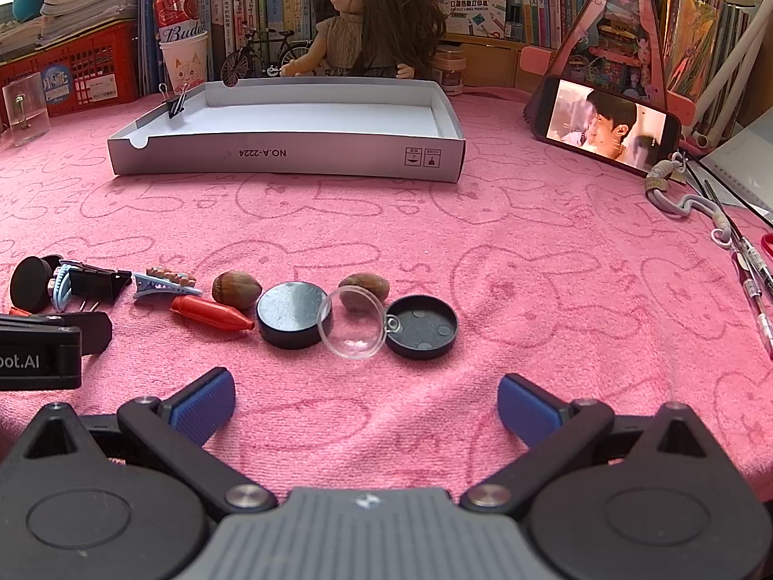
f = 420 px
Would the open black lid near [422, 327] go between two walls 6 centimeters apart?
Yes.
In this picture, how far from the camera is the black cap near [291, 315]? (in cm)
About 17.9 centimeters.
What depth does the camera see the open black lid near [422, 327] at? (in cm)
About 18.2 centimeters.
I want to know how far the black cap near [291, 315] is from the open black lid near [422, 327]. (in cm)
About 5.8 centimeters.
